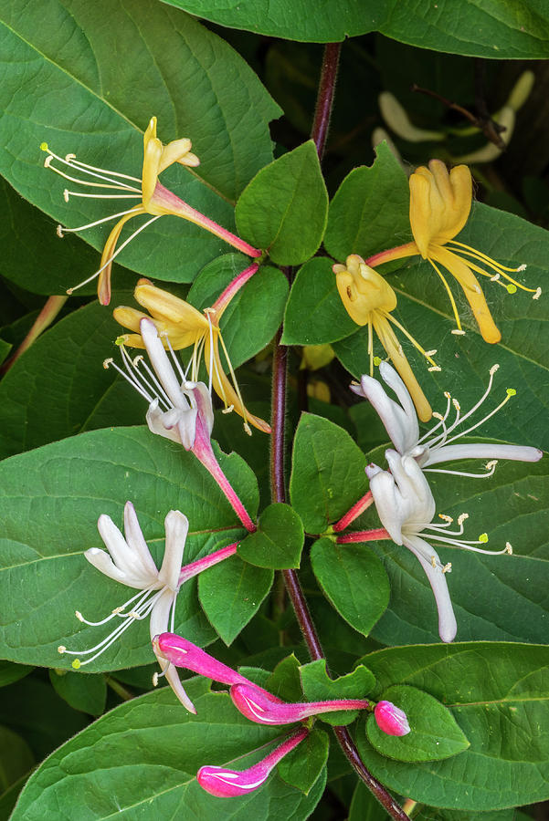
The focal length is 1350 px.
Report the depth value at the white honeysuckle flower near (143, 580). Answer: about 267 mm
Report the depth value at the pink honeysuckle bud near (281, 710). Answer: about 258 mm
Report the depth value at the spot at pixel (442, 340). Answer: about 292 mm
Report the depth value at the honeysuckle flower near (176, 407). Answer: about 269 mm
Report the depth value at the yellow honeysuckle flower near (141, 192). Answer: about 280 mm
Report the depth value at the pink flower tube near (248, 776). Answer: about 255 mm
